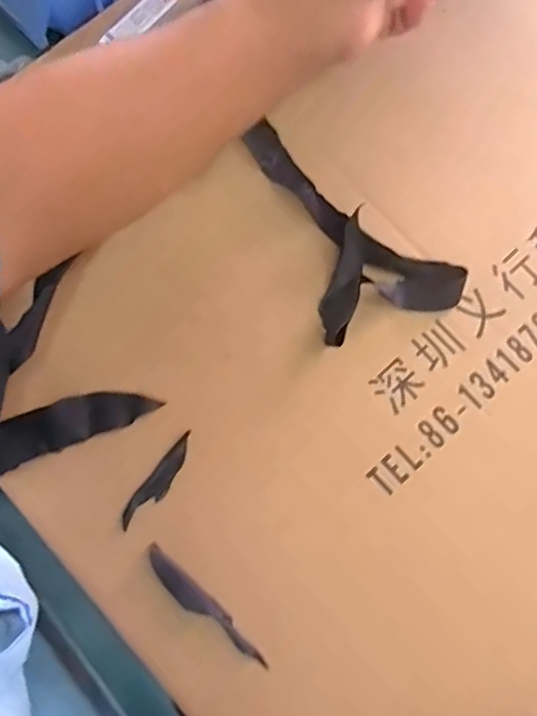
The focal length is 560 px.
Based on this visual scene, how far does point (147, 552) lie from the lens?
34.0cm

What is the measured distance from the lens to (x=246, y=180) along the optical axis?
364 mm

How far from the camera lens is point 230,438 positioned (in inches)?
13.93

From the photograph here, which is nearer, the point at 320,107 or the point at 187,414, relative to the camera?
the point at 187,414

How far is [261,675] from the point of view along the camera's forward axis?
0.361 meters

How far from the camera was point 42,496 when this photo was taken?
0.342 m

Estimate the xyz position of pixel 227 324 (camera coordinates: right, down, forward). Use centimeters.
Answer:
(-2.6, -2.1, 35.9)

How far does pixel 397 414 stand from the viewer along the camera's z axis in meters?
0.358

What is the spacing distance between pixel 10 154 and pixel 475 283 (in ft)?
0.932

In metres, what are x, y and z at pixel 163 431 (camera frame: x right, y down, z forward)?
(-0.065, 0.046, 0.350)

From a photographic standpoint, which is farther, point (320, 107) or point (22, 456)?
point (320, 107)

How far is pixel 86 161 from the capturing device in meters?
0.261

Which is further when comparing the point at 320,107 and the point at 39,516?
the point at 320,107

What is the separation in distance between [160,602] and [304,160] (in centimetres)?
29.8

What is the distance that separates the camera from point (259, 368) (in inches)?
14.15

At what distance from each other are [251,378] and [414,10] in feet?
0.817

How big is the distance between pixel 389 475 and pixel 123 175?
0.231 metres

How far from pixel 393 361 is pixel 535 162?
17.8 cm

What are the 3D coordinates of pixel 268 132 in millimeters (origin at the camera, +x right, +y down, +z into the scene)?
(0, -152, 380)

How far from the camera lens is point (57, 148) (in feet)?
0.817

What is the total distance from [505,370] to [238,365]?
0.173m
